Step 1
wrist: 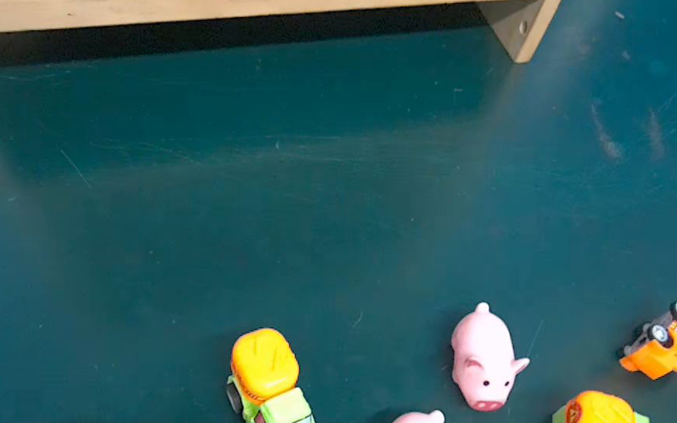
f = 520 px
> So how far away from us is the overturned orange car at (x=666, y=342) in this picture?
282 millimetres
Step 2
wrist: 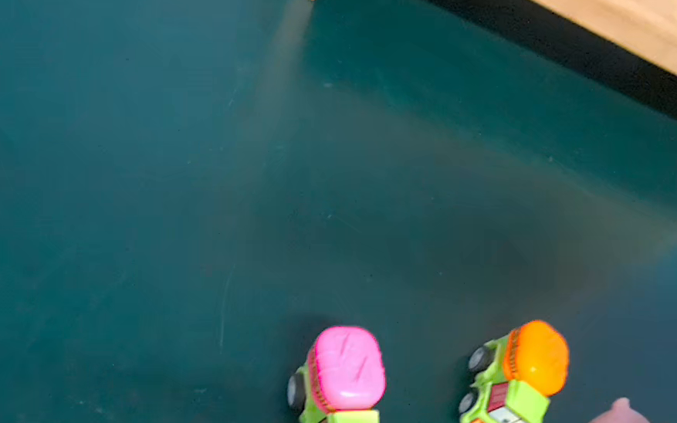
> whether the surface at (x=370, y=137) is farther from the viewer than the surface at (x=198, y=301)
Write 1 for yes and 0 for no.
1
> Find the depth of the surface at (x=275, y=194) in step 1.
320 millimetres
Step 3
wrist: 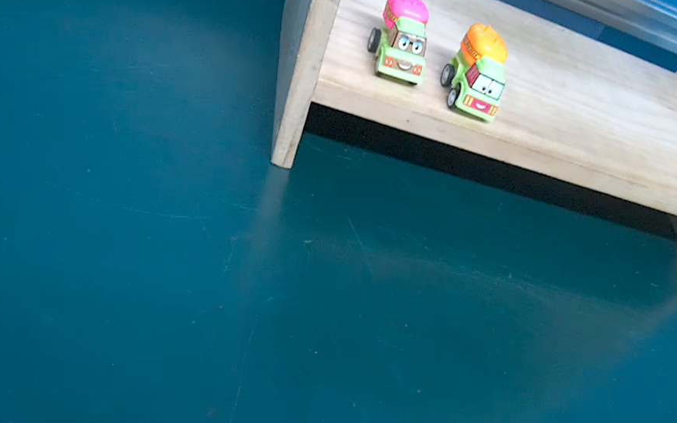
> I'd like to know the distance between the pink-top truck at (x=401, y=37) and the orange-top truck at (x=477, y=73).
49 millimetres
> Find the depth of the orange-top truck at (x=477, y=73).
331 millimetres
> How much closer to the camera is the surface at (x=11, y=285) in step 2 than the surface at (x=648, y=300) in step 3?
217 millimetres
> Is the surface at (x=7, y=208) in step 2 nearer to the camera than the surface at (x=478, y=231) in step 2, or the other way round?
the surface at (x=7, y=208) in step 2
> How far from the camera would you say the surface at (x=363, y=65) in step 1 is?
405 millimetres
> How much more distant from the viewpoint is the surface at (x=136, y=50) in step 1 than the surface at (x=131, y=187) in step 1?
65 millimetres
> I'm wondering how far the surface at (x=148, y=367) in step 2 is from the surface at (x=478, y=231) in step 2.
181 millimetres
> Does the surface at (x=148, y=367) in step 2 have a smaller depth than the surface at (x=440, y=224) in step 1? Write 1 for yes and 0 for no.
1
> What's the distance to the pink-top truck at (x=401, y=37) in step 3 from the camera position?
329 millimetres
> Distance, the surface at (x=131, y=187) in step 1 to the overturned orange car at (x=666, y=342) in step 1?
315 millimetres
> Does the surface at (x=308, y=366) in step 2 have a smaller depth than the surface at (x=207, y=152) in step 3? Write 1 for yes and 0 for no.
1
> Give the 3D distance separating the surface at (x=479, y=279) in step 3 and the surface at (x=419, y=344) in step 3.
77 millimetres
